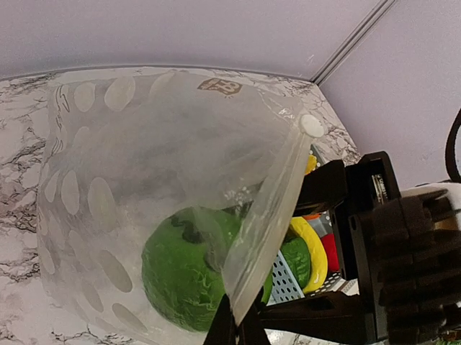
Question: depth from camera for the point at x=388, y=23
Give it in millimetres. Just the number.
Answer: 567

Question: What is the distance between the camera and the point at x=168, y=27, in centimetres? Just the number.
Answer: 45.4

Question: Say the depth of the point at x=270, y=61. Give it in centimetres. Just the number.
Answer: 67.4

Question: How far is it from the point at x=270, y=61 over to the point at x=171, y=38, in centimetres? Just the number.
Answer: 32.0

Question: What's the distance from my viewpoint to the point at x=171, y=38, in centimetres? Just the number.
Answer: 48.2

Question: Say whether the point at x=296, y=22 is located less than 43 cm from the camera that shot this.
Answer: no

